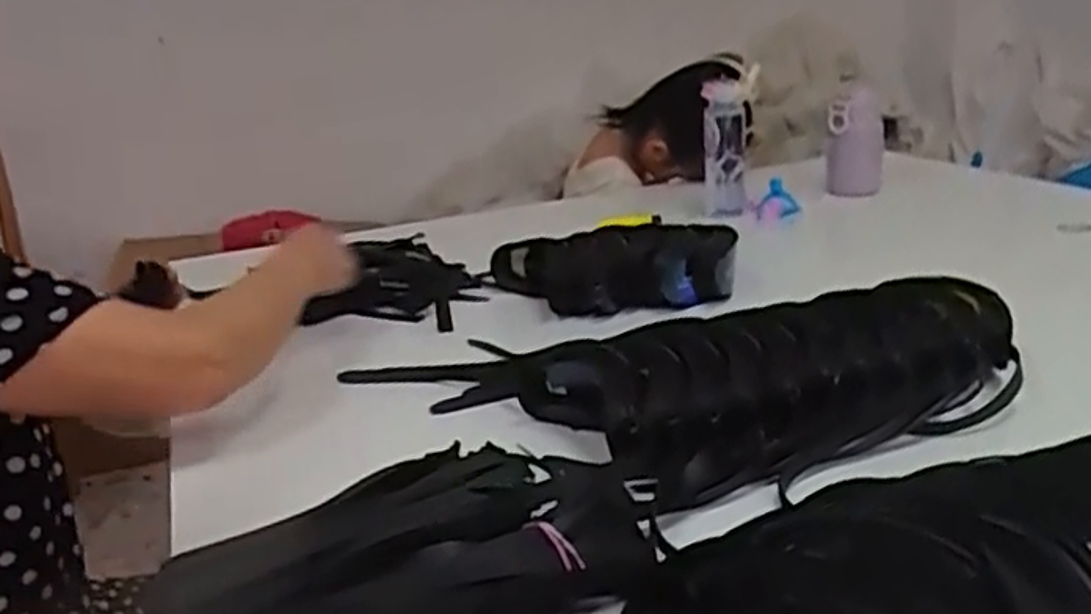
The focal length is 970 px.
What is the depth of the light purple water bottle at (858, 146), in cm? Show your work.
Endpoints: (853, 81), (853, 197)
Real size ≈ 15.3 cm
Size in pixels = 197 − 81 = 116 px
Distance from the camera = focal length × real size ÷ size in pixels = 970 × 15.3 ÷ 116 = 127.9 cm
